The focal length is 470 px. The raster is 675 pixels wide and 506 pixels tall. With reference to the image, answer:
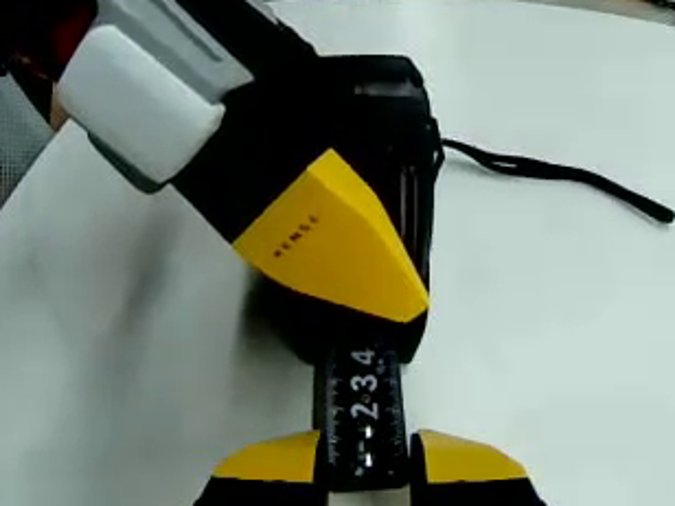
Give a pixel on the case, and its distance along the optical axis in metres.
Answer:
(369,167), 0.131 metres

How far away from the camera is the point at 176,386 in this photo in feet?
0.487

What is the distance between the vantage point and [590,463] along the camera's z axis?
4.74 inches

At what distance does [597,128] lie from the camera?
0.838 feet

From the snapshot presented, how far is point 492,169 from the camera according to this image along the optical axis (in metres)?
0.225

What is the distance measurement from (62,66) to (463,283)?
156 millimetres

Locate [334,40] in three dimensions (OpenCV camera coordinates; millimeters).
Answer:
(-5, -175, 354)

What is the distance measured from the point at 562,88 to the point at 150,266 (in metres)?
0.292

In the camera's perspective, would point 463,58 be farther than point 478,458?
Yes

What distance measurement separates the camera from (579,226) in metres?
0.194

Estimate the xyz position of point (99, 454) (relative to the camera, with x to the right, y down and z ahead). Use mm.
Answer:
(-79, 68, 129)

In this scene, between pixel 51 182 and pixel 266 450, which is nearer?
pixel 266 450

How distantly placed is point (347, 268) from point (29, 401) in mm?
131

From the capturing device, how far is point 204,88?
0.104 metres

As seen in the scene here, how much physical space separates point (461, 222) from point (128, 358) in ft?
0.487

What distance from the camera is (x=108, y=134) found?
0.333ft

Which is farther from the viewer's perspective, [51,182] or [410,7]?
[410,7]

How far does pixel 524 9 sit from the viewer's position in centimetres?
43.0
